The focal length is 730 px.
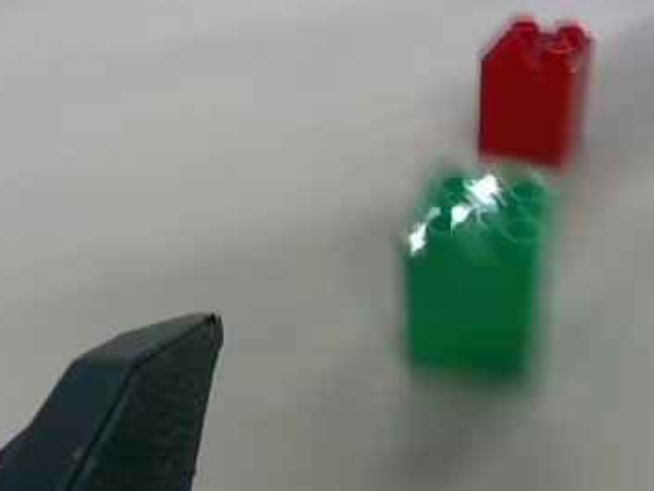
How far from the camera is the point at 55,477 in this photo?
0.208 ft

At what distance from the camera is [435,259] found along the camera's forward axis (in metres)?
0.166

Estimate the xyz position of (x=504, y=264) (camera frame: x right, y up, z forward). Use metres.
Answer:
(0.040, -0.004, 0.161)

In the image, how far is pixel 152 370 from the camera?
0.080m

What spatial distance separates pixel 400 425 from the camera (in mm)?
171

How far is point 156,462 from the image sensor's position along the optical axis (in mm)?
78

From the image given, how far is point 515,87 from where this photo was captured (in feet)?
0.848

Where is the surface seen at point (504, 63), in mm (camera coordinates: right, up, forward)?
(63, 65, 255)

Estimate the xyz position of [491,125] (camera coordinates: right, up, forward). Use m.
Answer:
(0.062, 0.045, 0.271)

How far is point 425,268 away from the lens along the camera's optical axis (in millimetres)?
168

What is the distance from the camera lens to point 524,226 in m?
0.162

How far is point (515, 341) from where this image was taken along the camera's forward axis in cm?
17.0
